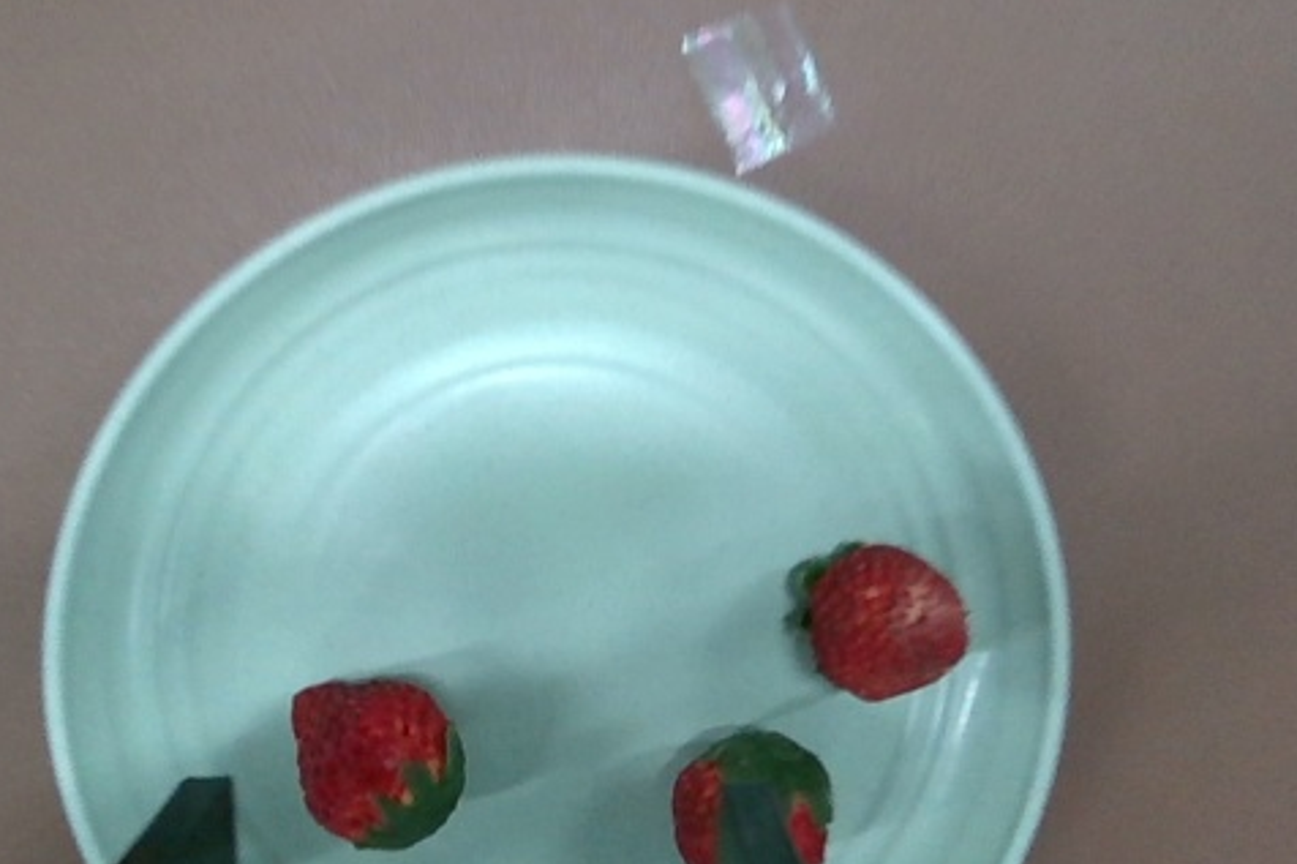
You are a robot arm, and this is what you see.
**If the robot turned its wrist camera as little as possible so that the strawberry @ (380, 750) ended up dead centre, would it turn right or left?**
left

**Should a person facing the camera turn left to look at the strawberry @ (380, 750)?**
no

